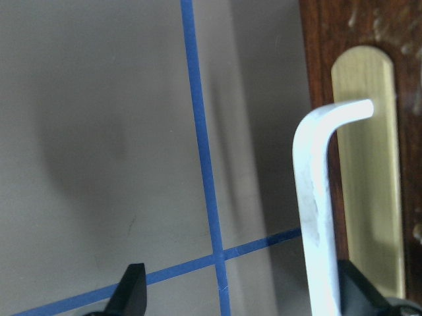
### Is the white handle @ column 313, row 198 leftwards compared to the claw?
No

